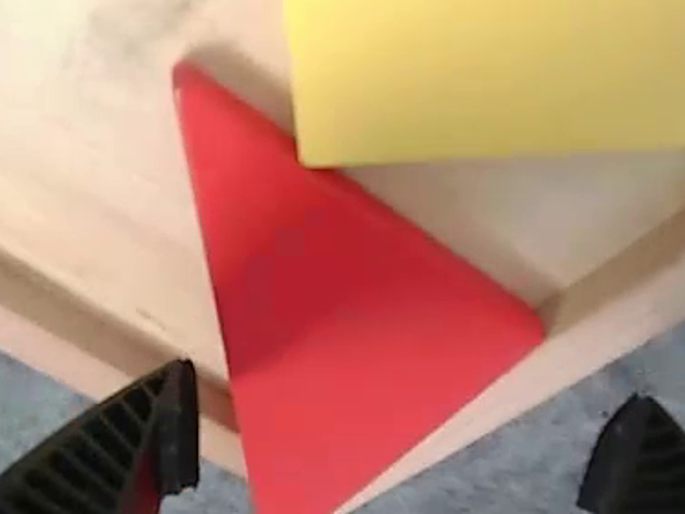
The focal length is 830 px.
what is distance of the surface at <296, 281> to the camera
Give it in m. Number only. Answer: 0.127
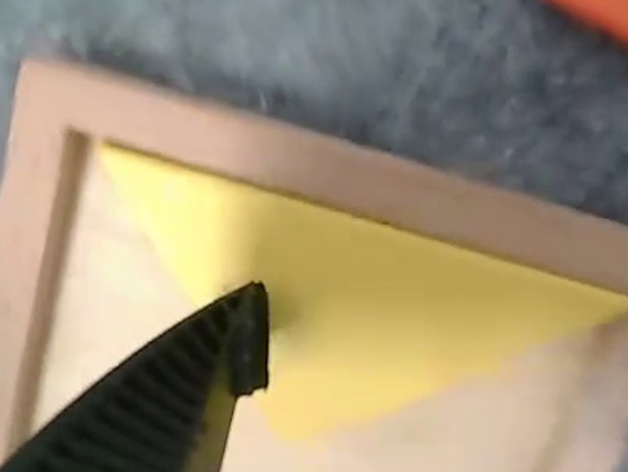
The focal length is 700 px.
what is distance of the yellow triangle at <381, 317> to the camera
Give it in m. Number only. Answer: 0.134
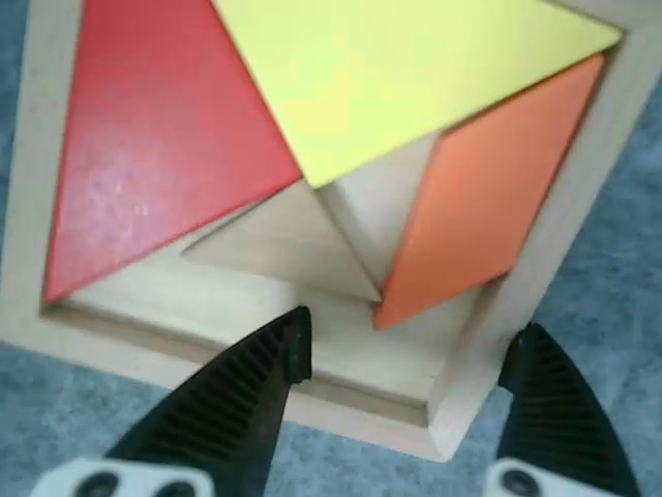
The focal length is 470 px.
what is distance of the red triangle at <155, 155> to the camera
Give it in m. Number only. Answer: 0.116
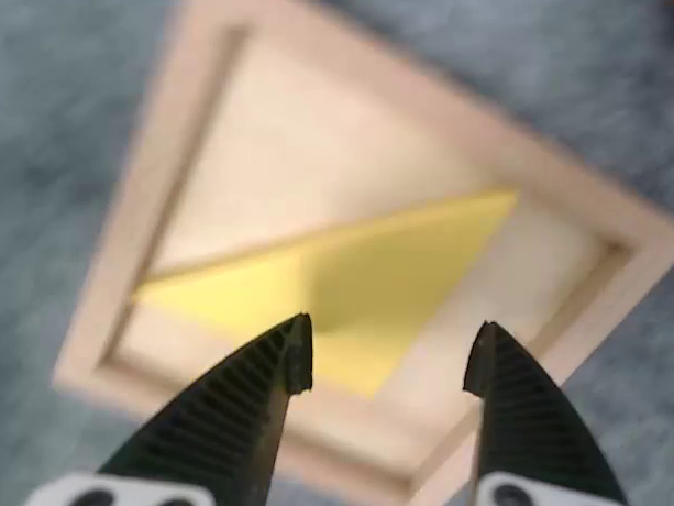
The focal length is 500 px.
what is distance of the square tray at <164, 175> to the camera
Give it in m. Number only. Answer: 0.120
